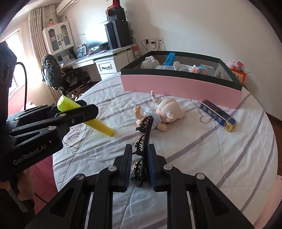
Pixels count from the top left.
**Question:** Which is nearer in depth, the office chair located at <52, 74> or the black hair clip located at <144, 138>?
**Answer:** The black hair clip.

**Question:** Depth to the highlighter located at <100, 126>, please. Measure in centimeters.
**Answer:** About 15.1 cm.

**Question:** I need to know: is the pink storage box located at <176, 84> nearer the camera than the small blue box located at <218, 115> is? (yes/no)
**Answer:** No.

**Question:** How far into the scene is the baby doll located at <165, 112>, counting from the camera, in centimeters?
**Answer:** About 16.2 cm.

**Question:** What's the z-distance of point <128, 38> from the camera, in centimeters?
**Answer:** About 110.1 cm.

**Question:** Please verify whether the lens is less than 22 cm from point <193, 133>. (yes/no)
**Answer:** Yes.

